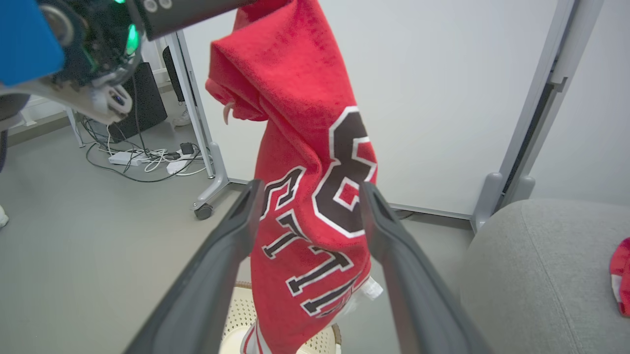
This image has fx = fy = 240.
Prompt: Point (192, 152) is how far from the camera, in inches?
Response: 54.1 in

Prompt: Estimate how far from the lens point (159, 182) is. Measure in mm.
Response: 1159 mm

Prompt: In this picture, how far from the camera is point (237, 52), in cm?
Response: 10.1 cm

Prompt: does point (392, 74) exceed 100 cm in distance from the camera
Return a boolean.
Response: false

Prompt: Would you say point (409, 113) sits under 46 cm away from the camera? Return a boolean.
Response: false

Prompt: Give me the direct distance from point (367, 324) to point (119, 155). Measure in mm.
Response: 1572 mm

